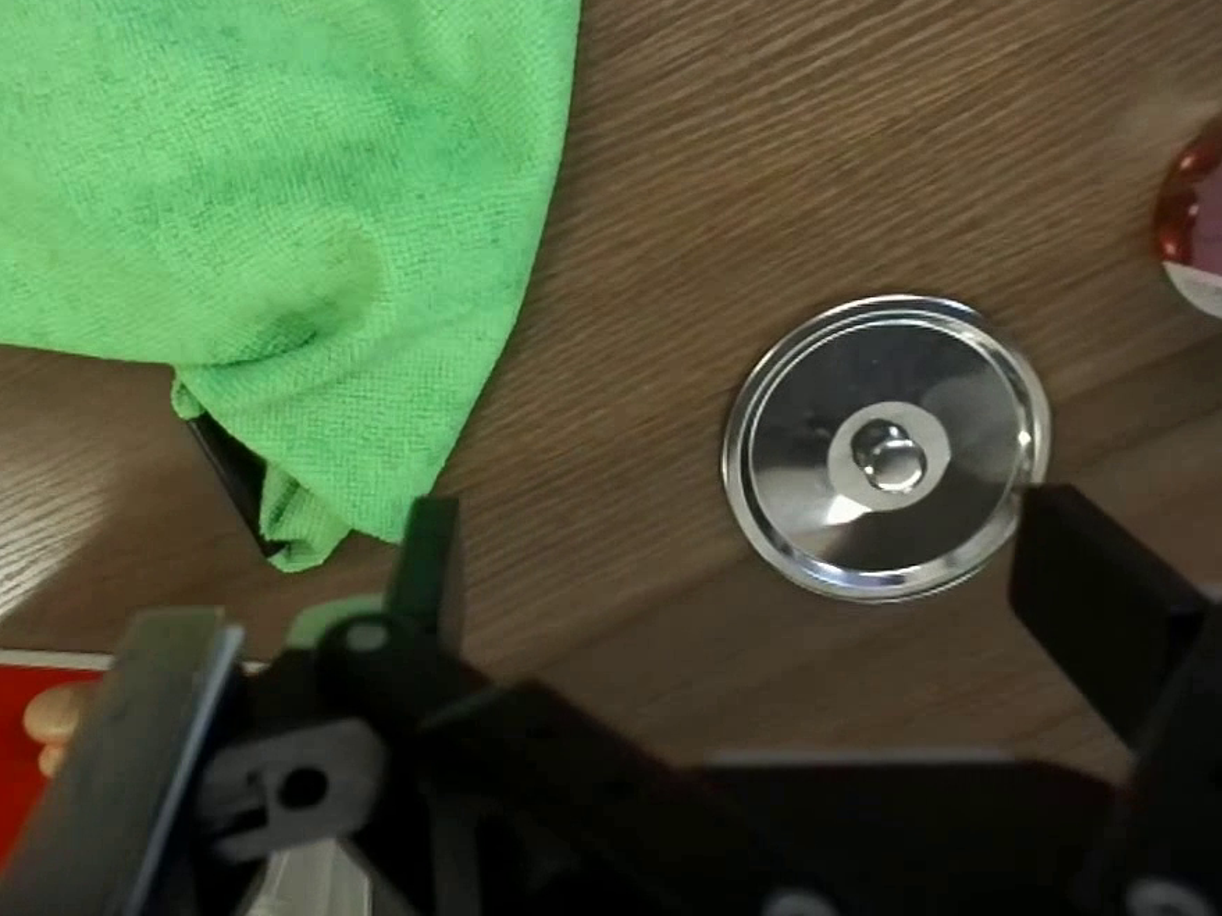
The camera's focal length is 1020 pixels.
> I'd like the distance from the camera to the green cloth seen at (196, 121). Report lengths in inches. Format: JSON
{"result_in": 10.4}
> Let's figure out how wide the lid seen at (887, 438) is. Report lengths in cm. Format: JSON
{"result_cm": 9.5}
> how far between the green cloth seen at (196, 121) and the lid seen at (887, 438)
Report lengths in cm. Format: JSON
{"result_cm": 21.3}
